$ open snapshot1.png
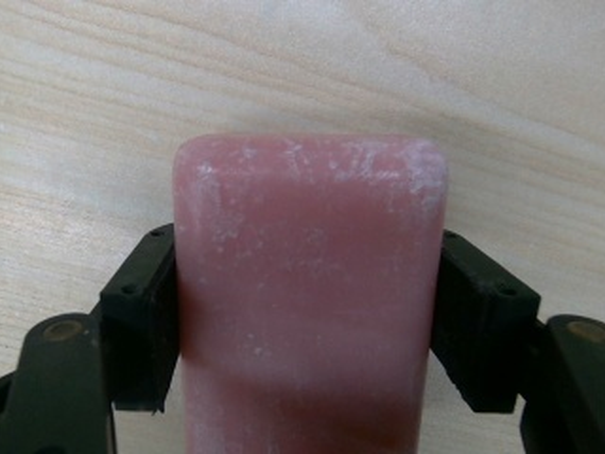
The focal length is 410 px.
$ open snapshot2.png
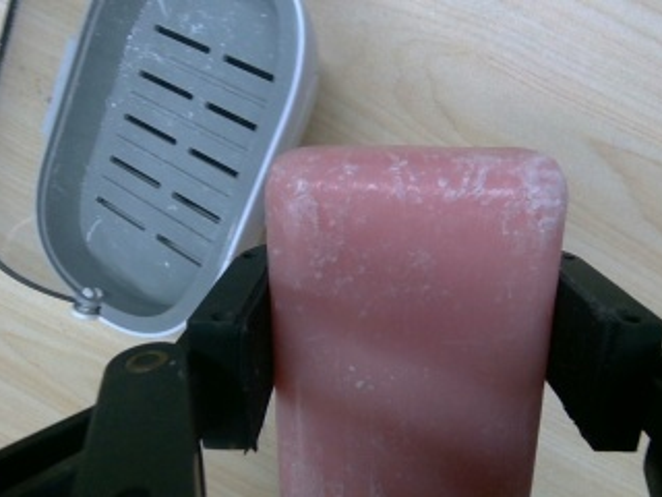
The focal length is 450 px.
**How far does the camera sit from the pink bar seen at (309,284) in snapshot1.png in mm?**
The depth is 75 mm.

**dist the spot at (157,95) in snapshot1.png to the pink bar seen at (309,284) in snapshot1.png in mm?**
roughly 61 mm

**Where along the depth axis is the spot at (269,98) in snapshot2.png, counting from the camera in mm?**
Approximately 136 mm.

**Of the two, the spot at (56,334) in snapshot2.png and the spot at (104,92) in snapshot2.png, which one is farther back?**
The spot at (56,334) in snapshot2.png, it's more distant.

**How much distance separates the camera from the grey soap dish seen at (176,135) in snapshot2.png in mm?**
162 mm.

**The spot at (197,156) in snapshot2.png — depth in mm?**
Roughly 160 mm from the viewpoint.

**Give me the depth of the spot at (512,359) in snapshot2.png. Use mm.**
Its depth is about 75 mm.

